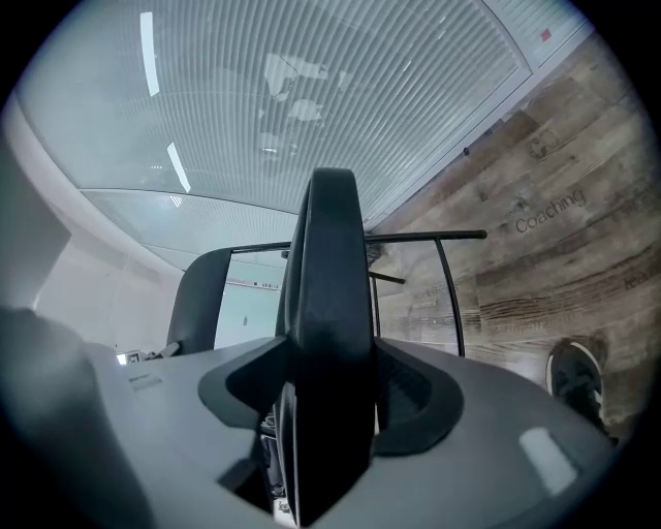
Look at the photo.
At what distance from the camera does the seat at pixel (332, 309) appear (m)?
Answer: 0.101
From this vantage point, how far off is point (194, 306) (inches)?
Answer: 14.4
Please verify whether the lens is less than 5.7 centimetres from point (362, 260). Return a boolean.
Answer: false
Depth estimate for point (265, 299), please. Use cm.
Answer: 374.2
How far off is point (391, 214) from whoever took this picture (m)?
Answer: 0.787
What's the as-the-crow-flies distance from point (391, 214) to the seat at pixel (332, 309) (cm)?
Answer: 81.5
